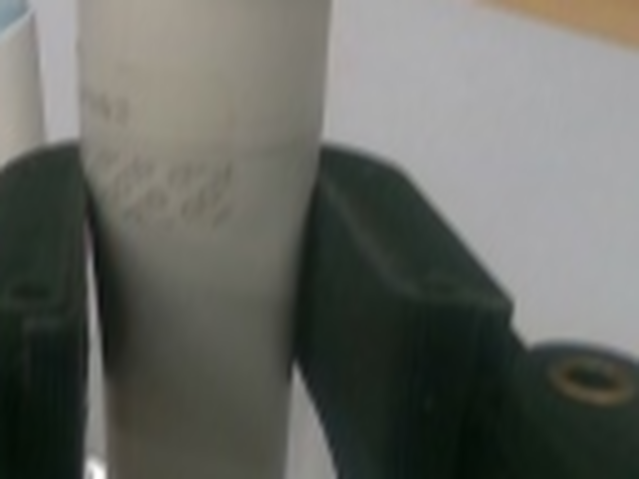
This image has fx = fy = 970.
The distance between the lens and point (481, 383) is 77 mm.
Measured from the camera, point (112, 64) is 75 mm away.
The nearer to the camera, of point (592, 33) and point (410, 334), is point (410, 334).
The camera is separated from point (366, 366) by 80 mm.
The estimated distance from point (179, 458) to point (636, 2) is 365 mm.
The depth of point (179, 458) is 89 mm.
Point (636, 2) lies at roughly 409 mm from the camera.
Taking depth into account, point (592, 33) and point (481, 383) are 340 mm apart.
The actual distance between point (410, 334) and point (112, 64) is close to 31 mm.
